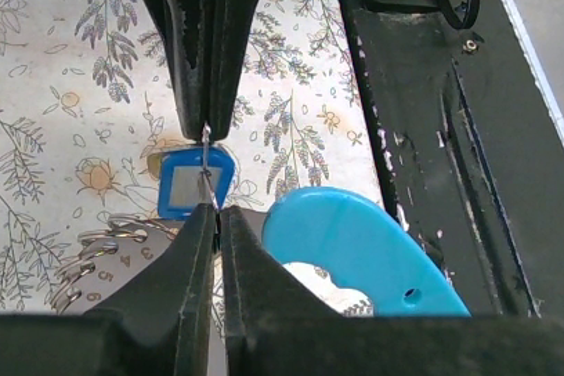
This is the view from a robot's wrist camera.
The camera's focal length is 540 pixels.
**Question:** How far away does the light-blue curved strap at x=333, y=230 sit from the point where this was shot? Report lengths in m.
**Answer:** 0.160

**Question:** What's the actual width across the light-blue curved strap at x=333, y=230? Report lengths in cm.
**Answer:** 2.5

